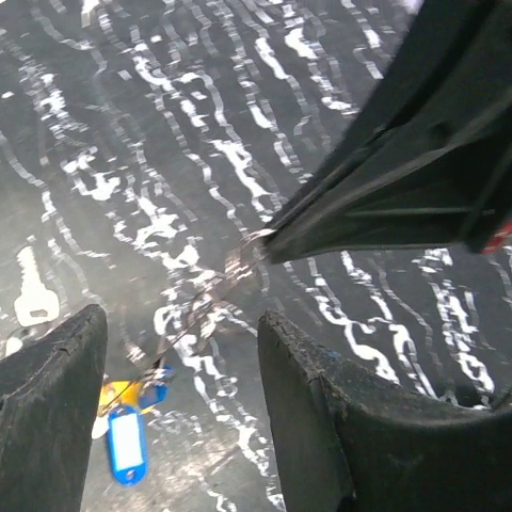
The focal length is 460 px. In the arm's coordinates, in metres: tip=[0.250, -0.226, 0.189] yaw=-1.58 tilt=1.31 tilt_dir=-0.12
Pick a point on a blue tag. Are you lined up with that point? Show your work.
Blue tag: at (125, 436)
Going straight down, the gripper lands at: (79, 387)
Offset right in the image ≈ 0.031 m
Offset up in the image ≈ -0.029 m
Image right, in the arm's axes = (cos(yaw), sin(yaw)) = (cos(-1.58), sin(-1.58)) = (-0.009, -1.000)
Image up, in the arm's axes = (-sin(yaw), cos(yaw)) = (1.000, -0.009)
Move = offset right × image right + offset up × image up = 0.031 × (-0.009, -1.000) + (-0.029) × (1.000, -0.009) = (-0.029, -0.031) m
Target = tip + move = (0.250, -0.226) + (-0.029, -0.031) = (0.221, -0.257) m
Distance to move = √((-0.029)² + (-0.031)²) = 0.042 m
Lined up (within 0.02 m)? 0.042 ≥ 0.02, so no
